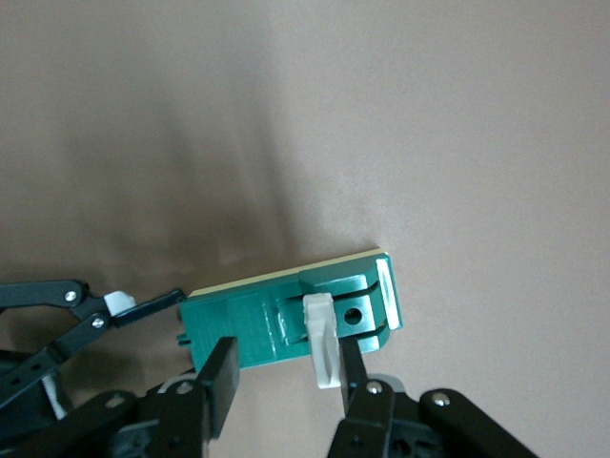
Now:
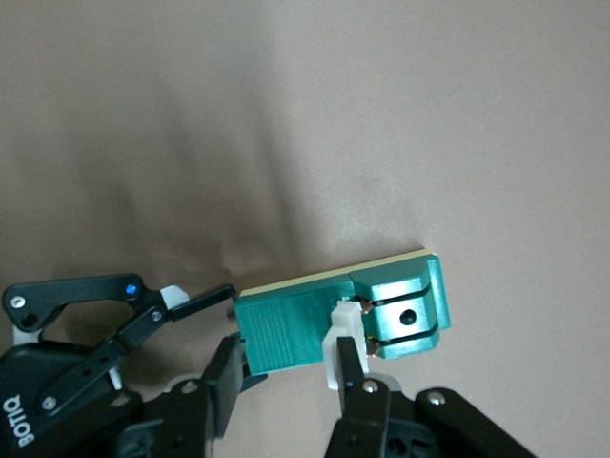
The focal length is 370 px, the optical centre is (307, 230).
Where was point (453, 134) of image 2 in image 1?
[406, 131]
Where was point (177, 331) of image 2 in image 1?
[127, 333]
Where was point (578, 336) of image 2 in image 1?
[535, 335]
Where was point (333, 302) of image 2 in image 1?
[279, 303]
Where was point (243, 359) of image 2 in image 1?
[193, 361]
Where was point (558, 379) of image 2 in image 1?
[515, 379]
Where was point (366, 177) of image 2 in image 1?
[318, 176]
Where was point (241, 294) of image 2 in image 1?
[189, 296]
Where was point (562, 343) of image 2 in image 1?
[520, 342]
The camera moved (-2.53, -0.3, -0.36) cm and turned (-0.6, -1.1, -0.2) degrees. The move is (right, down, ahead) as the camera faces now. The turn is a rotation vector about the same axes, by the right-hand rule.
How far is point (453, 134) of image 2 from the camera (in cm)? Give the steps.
Match in image 1: (406, 131)
Lens distortion: small
Without the rotation = (406, 131) rotated by (0.6, 1.1, 0.2) degrees = (414, 127)
Shift in x = 414 − 453 = -39 px
Pixels from centre = 414 − 307 = 107 px
Depth = (focal length × move right − pixels from centre × move ahead) / shift = (370 × (-2.53) − 107 × (-0.36)) / (-39) = (-936.1 − (-38.52)) / (-39) = -897.58 / (-39) = 23.0 cm
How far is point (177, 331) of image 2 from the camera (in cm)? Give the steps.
Match in image 1: (127, 333)
Lens distortion: small
Without the rotation = (127, 333) rotated by (0.6, 1.1, 0.2) degrees = (136, 327)
Shift in x = 136 − 177 = -41 px
Pixels from centre = 136 − 307 = -171 px
Depth = (focal length × move right − pixels from centre × move ahead) / shift = (370 × (-2.53) − (-171) × (-0.36)) / (-41) = (-936.1 − 61.56) / (-41) = -997.66 / (-41) = 24.3 cm
